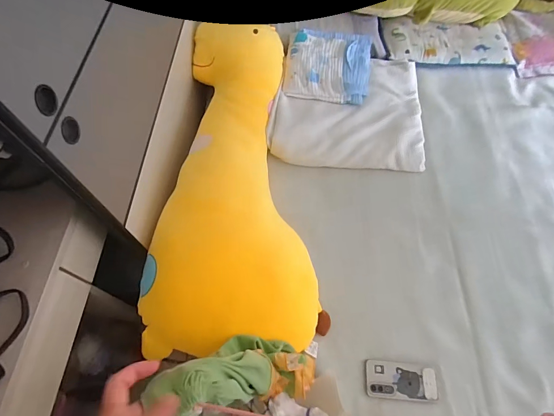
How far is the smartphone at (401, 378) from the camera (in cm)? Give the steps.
Opposite edges: (365, 377), (437, 385)
Physical size parallel to the image plane ~ 16.5 cm
Size in the image = sqrt((437 - 365)**2 + (385 - 377)**2) = 72 px
Focal length ~ 330 px
Distance from the camera = focal length * physical size / size in the image = 330 * 16.5 / 72 = 75.6 cm
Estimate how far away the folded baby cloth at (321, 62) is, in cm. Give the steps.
Opposite edges: (286, 61), (370, 72)
Physical size parallel to the image plane ~ 29.1 cm
Size in the image = sqrt((370 - 286)**2 + (72 - 61)**2) = 85 px
Distance from the camera = focal length * physical size / size in the image = 330 * 29.1 / 85 = 113.0 cm
